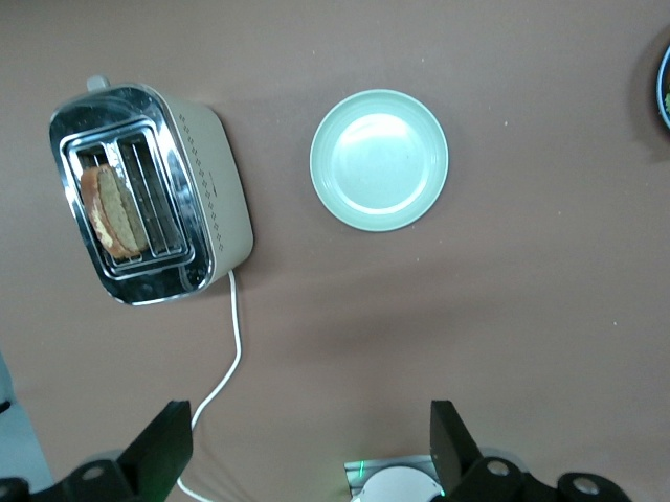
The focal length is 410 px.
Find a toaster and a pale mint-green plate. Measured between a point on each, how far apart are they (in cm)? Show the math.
Toaster: at (163, 145), depth: about 44.6 cm
Pale mint-green plate: at (380, 152), depth: about 59.3 cm
Difference in the image plane: about 25.7 cm
Depth difference = 59.3 - 44.6 = 14.7 cm
Straight-line distance = sqrt(difference in the image plane^2 + depth difference^2) = sqrt(25.7^2 + 14.7^2) = 29.6 cm
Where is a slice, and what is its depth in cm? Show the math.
Pixel: (115, 220)
Opposite edges: (93, 167), (130, 256)
Size in pixels = sqrt((130 - 93)^2 + (256 - 167)^2) = 96 px
True size: about 10.2 cm
Distance = focal length * true size / size in pixels = 410 * 10.2 / 96 = 43.6 cm
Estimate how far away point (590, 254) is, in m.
0.606
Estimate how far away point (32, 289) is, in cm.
70.5
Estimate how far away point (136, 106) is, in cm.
43.9
